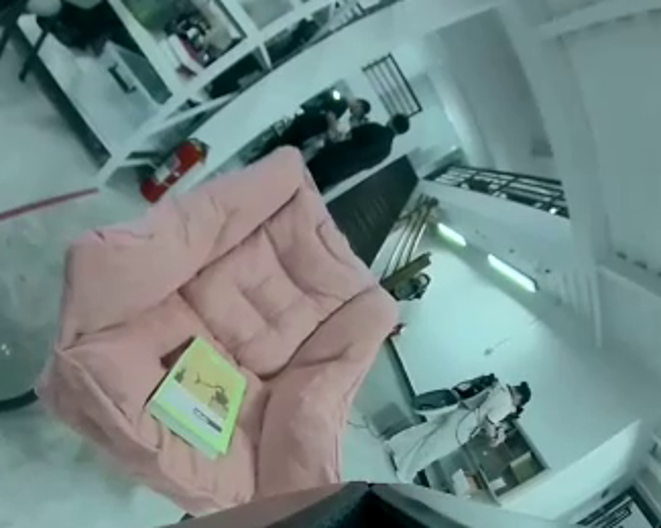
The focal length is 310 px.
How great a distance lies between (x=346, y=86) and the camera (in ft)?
16.42

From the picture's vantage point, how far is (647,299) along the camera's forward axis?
1773 millimetres

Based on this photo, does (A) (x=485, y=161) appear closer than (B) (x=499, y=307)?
No

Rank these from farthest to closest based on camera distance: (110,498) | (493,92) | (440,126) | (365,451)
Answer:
(440,126)
(493,92)
(365,451)
(110,498)

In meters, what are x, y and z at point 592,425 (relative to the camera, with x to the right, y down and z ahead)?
(2.528, 1.447, 2.061)

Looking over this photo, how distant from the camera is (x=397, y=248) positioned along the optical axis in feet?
15.79

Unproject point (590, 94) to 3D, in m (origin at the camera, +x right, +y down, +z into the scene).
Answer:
(1.757, -1.311, 1.683)

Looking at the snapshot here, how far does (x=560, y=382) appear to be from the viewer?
2.59 metres

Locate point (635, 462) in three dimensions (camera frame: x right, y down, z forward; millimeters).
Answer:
(3670, 2193, 2132)

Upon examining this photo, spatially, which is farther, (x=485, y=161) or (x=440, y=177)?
(x=440, y=177)

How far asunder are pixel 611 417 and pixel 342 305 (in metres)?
3.10

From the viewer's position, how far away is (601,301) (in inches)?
94.74

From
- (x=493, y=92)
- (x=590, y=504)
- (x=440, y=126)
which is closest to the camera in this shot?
(x=590, y=504)

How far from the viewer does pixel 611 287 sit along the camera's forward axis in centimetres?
219.0

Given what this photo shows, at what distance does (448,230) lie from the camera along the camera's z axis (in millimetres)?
5317

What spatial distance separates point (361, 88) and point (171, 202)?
214.69 inches

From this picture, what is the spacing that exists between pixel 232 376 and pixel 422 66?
20.395 ft

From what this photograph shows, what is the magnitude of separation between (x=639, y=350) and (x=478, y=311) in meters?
2.16

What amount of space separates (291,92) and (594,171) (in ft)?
7.53

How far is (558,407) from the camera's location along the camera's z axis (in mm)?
2414

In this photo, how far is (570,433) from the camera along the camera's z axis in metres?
2.14

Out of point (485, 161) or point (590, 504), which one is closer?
point (590, 504)

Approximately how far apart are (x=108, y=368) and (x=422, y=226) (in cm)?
506.8
